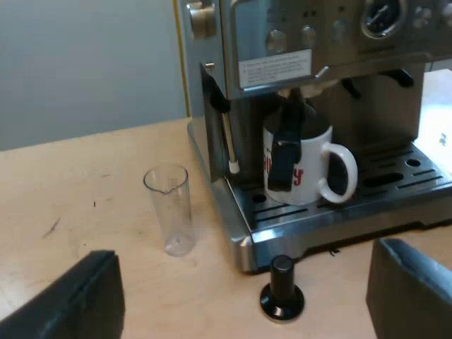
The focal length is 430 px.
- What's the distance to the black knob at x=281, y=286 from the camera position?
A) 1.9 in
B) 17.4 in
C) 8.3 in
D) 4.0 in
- B)
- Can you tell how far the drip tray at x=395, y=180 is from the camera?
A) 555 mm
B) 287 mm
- A)
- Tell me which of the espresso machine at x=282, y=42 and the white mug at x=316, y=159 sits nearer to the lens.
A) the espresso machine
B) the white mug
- A)
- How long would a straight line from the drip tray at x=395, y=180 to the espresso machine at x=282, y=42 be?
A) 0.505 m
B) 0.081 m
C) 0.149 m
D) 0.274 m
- D)
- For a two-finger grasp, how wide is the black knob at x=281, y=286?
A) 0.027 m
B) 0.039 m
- B)
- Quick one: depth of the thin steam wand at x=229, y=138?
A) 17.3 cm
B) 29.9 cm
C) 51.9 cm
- C)
